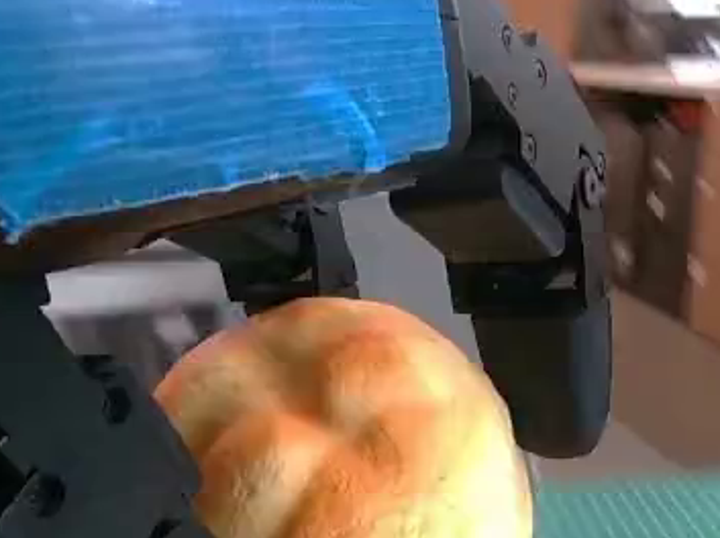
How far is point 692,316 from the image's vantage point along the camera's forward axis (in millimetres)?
2548

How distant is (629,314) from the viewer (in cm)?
278.6

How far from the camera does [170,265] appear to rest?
99.8 centimetres

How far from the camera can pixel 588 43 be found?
11.959ft

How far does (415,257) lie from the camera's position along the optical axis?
90.3 centimetres

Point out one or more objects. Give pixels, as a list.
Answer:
- bun [351,492]

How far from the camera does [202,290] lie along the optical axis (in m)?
0.977

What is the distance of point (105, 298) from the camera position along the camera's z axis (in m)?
0.999

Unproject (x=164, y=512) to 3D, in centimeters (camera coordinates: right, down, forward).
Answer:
(-2.3, 2.9, 9.6)

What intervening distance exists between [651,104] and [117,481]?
9.605 feet

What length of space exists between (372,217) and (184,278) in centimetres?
25.1

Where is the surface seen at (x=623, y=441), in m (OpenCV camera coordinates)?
(0.640, 0.420, 1.881)

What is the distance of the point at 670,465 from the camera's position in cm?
175.2
